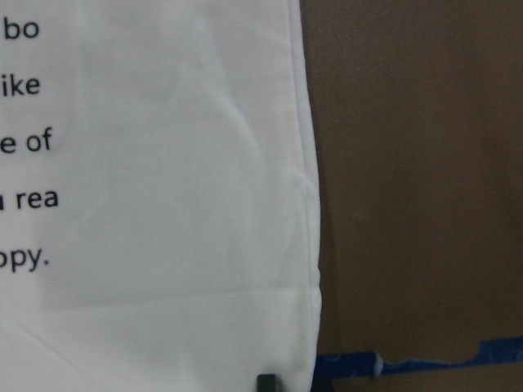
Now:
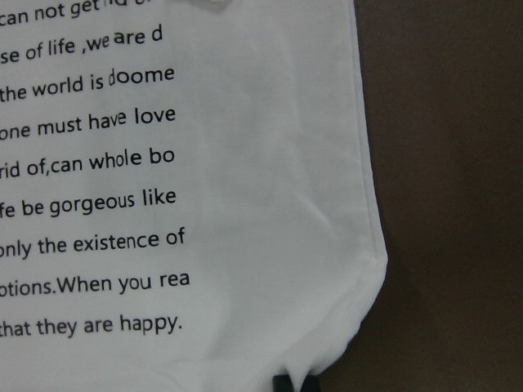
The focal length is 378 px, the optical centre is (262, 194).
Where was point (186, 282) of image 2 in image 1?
[54, 203]
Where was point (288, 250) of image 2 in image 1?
[191, 160]
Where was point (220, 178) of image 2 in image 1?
[101, 61]
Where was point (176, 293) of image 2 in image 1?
[39, 218]
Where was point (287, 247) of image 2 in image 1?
[190, 157]
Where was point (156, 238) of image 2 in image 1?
[12, 143]
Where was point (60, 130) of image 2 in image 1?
out of view
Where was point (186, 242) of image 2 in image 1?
[54, 148]
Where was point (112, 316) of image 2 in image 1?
out of view
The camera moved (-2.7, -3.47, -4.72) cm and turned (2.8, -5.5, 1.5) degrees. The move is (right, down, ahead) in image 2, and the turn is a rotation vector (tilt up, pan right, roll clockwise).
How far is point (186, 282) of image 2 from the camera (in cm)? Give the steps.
In image 1: (54, 203)
Lens distortion: small
Without the rotation = (54, 203) rotated by (-2.8, 5.5, -1.5) degrees = (99, 225)
Shift in x = 99 − 186 = -87 px
Pixels from centre = 99 − 262 = -163 px
Depth = (focal length × move right − pixels from centre × move ahead) / shift = (378 × (-2.7) − (-163) × (-4.72)) / (-87) = (-1020.6 − 769.36) / (-87) = -1789.96 / (-87) = 20.6 cm
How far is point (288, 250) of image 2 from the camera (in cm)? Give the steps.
In image 1: (191, 160)
Lens distortion: small
Without the rotation = (191, 160) rotated by (-2.8, 5.5, -1.5) degrees = (228, 180)
Shift in y = 180 − 250 = -70 px
Pixels from centre = 180 − 194 = -14 px
Depth = (focal length × move down − pixels from centre × move ahead) / shift = (378 × (-3.47) − (-14) × (-4.72)) / (-70) = (-1311.66 − 66.08) / (-70) = -1377.74 / (-70) = 19.7 cm
